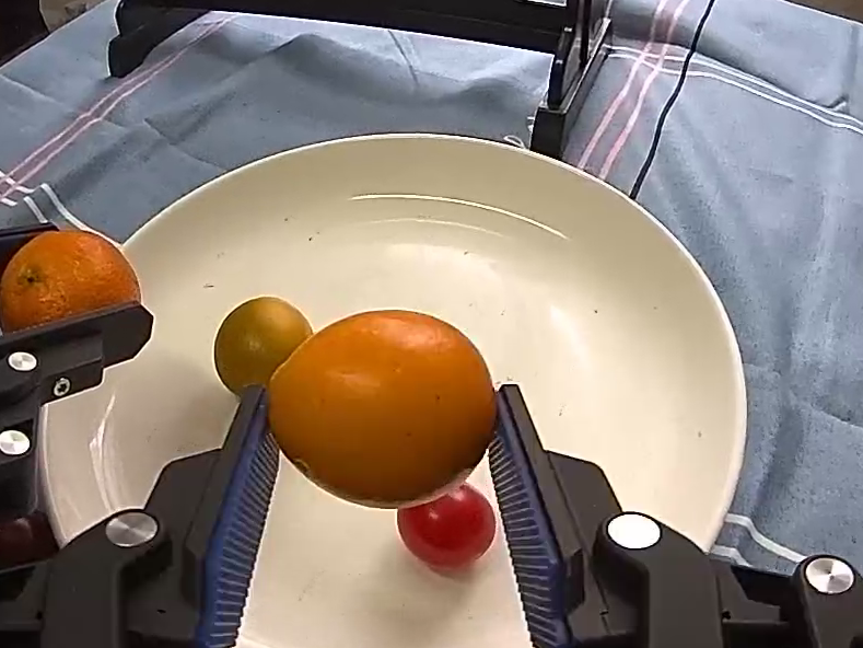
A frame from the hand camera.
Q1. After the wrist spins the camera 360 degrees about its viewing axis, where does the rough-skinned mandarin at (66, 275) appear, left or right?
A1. Left.

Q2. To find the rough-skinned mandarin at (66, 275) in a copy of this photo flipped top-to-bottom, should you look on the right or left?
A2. Left.

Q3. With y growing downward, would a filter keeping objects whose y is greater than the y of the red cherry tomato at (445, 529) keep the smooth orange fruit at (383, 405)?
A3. No.

